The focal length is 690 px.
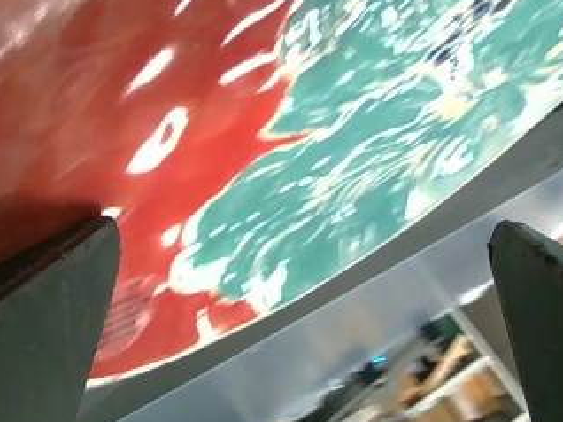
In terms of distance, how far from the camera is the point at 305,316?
42.9 cm

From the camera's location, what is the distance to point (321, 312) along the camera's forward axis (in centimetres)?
44.7

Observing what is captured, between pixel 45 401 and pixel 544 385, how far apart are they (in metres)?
0.08

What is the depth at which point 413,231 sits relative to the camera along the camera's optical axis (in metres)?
0.41

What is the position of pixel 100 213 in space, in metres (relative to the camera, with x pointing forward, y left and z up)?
(0.146, 0.038, 0.000)

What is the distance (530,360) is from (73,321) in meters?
0.08

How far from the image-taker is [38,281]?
0.365 feet

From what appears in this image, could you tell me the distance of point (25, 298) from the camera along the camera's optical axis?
0.352 feet

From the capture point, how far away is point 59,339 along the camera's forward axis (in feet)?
0.40

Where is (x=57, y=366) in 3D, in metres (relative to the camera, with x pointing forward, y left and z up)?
(0.122, 0.038, -0.026)

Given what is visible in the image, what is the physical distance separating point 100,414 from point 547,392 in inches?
10.23

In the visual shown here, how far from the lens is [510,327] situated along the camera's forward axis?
0.436ft

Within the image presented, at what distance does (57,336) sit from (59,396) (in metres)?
0.01

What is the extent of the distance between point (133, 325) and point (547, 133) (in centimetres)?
29.1

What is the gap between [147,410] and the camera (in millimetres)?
388

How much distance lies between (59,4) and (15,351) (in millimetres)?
51

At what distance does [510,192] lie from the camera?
48.3 centimetres

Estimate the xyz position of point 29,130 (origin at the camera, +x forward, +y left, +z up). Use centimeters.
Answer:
(11.3, 4.1, 1.3)
